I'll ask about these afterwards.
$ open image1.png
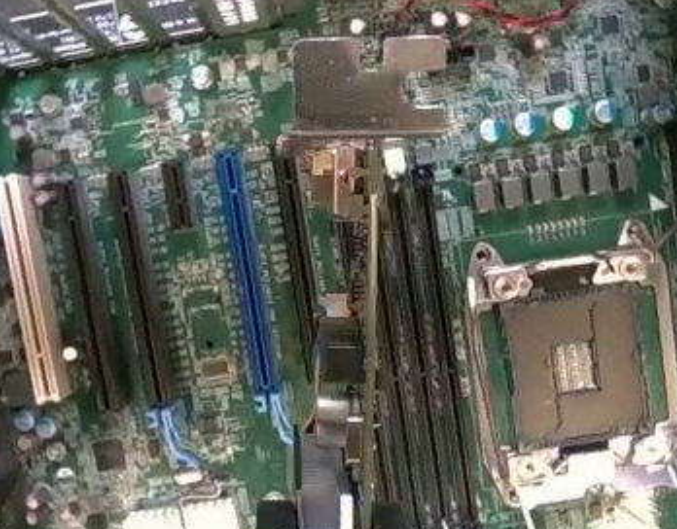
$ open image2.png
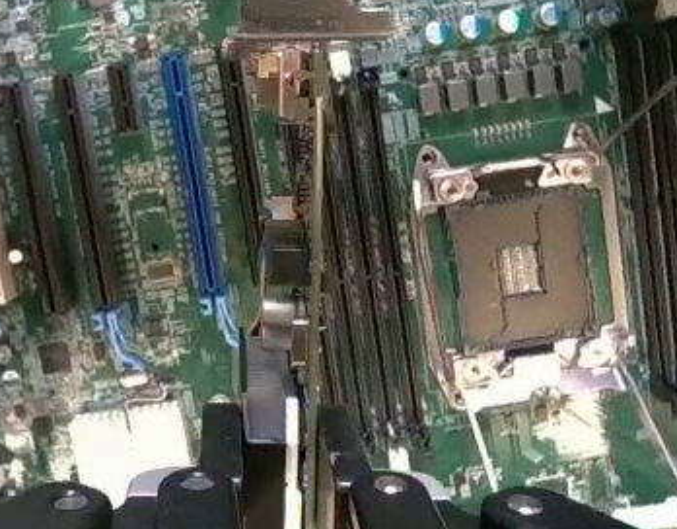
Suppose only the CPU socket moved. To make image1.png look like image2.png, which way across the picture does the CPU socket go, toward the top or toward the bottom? Toward the top.
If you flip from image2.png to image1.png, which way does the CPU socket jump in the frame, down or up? Down.
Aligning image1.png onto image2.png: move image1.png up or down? Up.
